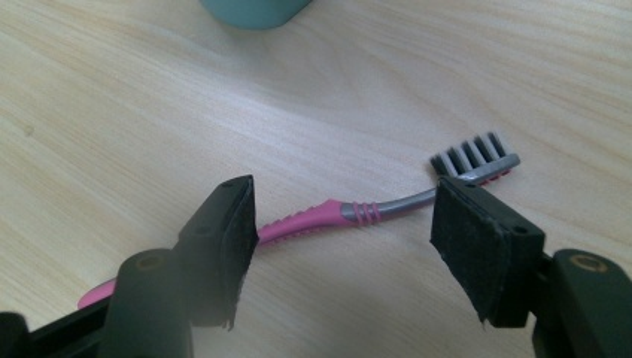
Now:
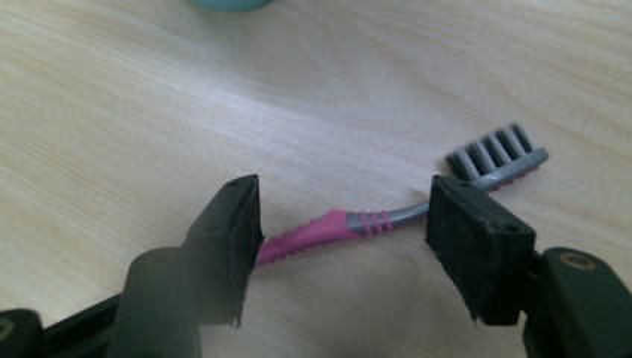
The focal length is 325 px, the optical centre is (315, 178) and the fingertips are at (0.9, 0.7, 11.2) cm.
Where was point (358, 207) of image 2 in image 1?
[352, 198]
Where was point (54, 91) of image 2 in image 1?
[100, 92]
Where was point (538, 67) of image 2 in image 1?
[517, 85]
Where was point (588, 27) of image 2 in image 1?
[562, 51]
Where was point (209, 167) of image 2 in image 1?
[226, 160]
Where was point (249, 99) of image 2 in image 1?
[264, 103]
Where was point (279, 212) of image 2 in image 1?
[283, 200]
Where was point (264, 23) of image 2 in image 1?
[280, 40]
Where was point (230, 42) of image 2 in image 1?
[250, 55]
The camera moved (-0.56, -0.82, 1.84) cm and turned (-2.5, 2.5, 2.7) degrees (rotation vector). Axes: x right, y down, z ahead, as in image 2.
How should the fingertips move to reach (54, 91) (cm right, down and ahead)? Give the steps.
Same point in image 1: (100, 92)
Lens distortion: small
Corrected for the turn = (100, 92) rotated by (2.5, -2.5, -2.7) degrees = (72, 85)
Parallax in x = 72 - 54 = 18 px
Pixels from centre = 72 - 315 = -243 px
Depth = (focal length · move right - pixels from centre · move ahead) / parallax = (325 · (-0.56) - (-243) · 1.84) / 18 = (-182 - (-447.12)) / 18 = 265.12 / 18 = 14.7 cm
Right of the camera = (x - centre x) · depth / focal length = (54 - 315) · 14.7 / 325 = -11.8 cm
Down from the camera = (y - centre y) · depth / focal length = (91 - 178) · 14.7 / 325 = -3.9 cm
Offset = (right, down, depth) - fingertips = (-11.8, -3.9, 14.7) - (0.9, 0.7, 11.2) = (-12.7, -4.6, 3.5) cm
Between the fingers? no
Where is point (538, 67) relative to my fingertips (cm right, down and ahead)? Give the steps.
Same point in image 1: (517, 85)
Lens distortion: small
Corrected for the turn = (517, 85) rotated by (2.5, -2.5, -2.7) degrees = (496, 63)
Parallax in x = 496 - 538 = -42 px
Pixels from centre = 496 - 315 = 181 px
Depth = (focal length · move right - pixels from centre · move ahead) / parallax = (325 · (-0.56) - 181 · 1.84) / (-42) = (-182 - 333.04) / (-42) = -515.04 / (-42) = 12.3 cm
Right of the camera = (x - centre x) · depth / focal length = (538 - 315) · 12.3 / 325 = 8.4 cm
Down from the camera = (y - centre y) · depth / focal length = (67 - 178) · 12.3 / 325 = -4.2 cm
Offset = (right, down, depth) - fingertips = (8.4, -4.2, 12.3) - (0.9, 0.7, 11.2) = (7.5, -4.9, 1.1) cm
Between the fingers? no
